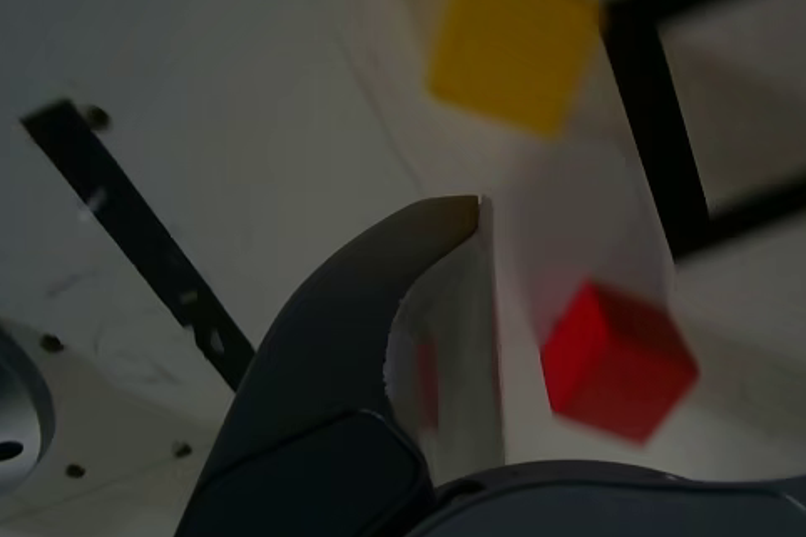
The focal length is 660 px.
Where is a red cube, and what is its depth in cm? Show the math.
Position in the image: (619, 363)
Opposite edges: (550, 334), (684, 394)
Size in the image = sqrt((684 - 550)^2 + (394 - 334)^2) = 147 px
True size ≈ 5.7 cm
Depth = focal length * true size / size in the image = 660 * 5.7 / 147 = 25.6 cm
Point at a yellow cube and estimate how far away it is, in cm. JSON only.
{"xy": [512, 40], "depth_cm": 17.7}
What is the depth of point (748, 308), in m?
0.270
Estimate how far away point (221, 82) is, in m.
0.217
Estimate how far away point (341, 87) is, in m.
0.220
